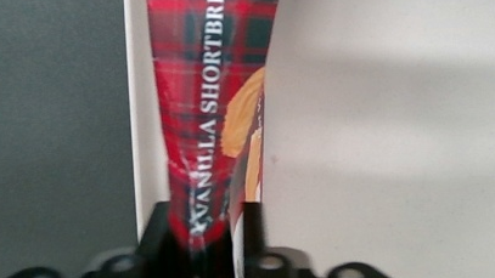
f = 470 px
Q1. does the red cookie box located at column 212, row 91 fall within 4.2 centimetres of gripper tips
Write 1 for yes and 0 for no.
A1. 0

